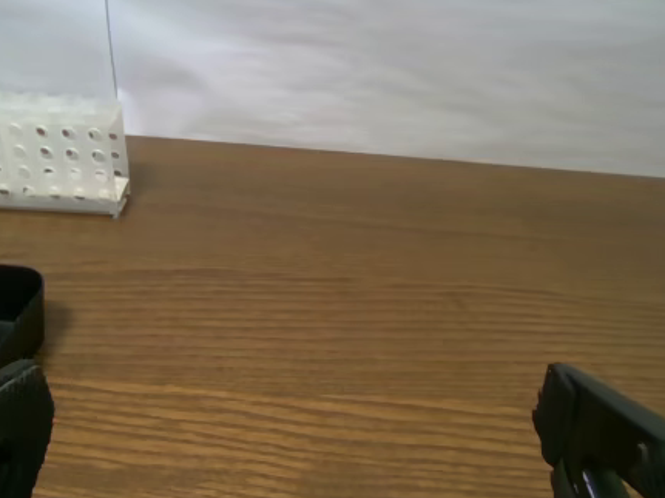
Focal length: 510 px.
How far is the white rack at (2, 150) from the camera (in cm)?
45.1
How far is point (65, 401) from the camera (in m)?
0.289
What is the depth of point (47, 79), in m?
0.585
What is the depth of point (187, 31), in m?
0.559
